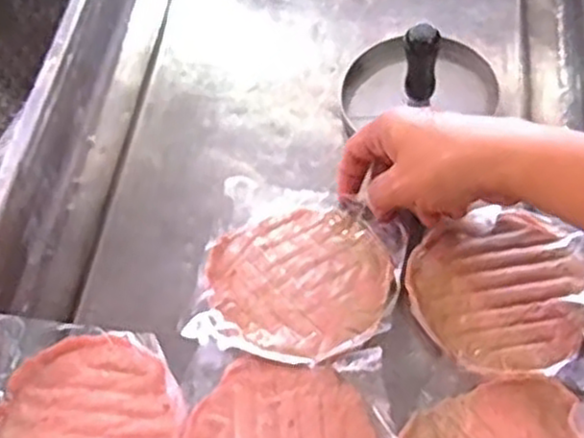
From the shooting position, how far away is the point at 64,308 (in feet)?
1.64

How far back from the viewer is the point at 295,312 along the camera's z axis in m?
0.46

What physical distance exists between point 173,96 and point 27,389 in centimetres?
23.4

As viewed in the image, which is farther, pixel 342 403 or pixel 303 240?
pixel 303 240

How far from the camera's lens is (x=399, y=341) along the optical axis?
45.0 cm

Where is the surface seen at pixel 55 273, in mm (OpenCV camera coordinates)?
(-152, 35, 500)

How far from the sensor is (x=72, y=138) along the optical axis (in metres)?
0.54

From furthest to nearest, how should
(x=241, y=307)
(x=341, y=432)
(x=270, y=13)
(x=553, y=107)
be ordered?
(x=270, y=13), (x=553, y=107), (x=241, y=307), (x=341, y=432)

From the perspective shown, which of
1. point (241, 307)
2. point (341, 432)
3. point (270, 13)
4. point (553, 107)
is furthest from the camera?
point (270, 13)

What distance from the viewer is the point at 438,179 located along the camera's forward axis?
40.5 centimetres

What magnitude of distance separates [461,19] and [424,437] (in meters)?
0.33

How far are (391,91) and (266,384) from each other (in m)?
0.24

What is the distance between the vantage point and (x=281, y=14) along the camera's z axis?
1.992 feet

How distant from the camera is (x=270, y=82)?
0.57m

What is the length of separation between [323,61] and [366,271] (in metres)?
0.19

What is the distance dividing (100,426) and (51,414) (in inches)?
1.19

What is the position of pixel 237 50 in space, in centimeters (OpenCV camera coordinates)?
(-4.1, -12.9, 59.0)

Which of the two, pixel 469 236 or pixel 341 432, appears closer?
pixel 341 432

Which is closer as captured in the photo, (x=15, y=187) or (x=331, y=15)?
(x=15, y=187)

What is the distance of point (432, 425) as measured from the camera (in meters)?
0.42

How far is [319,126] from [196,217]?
0.11 m

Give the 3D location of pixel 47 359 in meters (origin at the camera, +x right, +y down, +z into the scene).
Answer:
(-0.142, 0.082, 0.452)

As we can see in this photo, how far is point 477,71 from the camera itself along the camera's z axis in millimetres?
545
